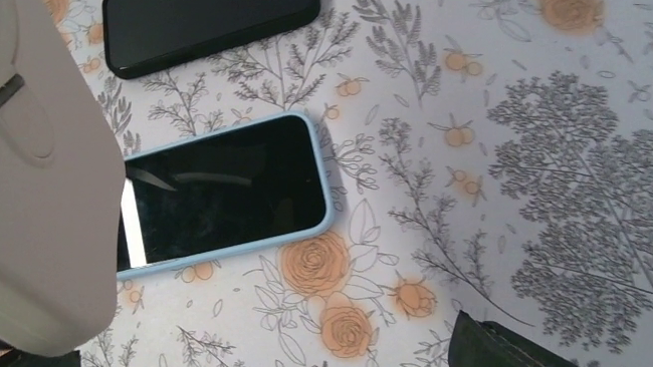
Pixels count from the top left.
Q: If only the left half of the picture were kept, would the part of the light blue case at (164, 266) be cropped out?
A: no
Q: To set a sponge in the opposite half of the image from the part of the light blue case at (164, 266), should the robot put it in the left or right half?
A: right
